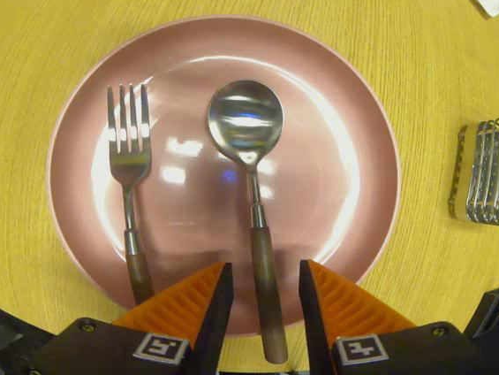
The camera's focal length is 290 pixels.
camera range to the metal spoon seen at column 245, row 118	168 millimetres.
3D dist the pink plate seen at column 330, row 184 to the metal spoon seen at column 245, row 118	74 millimetres.
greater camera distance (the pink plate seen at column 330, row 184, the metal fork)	The pink plate.
